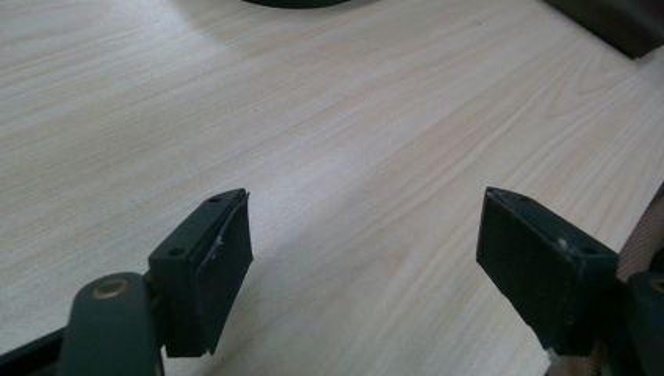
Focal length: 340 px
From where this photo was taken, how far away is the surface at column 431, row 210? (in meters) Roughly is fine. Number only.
0.15
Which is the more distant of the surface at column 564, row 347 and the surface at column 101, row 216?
surface at column 101, row 216
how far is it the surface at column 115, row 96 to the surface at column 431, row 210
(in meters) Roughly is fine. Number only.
0.15
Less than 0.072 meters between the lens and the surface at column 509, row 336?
nope
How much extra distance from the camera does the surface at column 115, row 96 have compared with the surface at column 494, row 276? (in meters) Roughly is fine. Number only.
0.05
